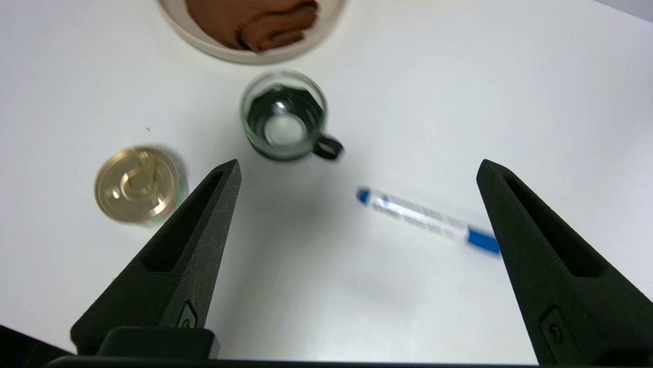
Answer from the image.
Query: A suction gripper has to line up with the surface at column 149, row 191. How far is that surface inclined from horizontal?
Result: 1 degree
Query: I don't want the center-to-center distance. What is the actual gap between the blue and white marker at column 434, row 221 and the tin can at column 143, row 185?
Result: 0.155 metres
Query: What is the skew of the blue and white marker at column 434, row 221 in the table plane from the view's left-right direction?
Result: 20 degrees
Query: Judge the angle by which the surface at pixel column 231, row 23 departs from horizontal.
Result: 22 degrees
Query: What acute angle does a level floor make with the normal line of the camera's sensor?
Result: 71 degrees
